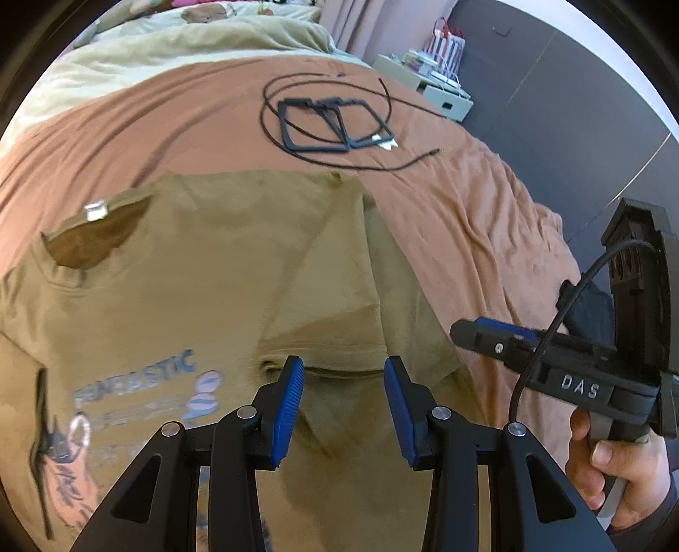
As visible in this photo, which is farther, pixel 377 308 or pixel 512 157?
pixel 512 157

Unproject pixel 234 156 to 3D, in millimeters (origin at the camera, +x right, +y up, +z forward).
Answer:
(-118, 153, 245)

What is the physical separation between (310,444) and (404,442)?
8.9 cm

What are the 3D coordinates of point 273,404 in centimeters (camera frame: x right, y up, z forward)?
(-2.3, -3.7, 8.2)

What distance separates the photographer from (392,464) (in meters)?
0.142

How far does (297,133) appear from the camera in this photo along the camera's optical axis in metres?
0.293

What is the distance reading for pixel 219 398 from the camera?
14.0cm

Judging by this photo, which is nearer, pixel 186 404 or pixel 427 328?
pixel 186 404

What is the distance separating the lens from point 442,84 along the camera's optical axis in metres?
0.853

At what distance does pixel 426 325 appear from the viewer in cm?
19.5

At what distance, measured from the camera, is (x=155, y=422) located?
0.118m

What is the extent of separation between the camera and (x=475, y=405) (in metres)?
0.179

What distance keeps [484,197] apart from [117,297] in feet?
1.461

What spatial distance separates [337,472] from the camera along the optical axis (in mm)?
134

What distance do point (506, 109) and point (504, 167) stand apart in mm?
880

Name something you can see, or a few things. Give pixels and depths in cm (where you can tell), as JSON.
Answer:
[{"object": "cream duvet", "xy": [169, 47]}, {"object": "orange-brown blanket", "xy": [467, 203], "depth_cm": 30.2}, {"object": "olive T-shirt", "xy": [211, 275], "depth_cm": 17.6}]

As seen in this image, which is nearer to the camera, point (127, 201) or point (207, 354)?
point (207, 354)

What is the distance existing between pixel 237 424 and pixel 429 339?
156 millimetres
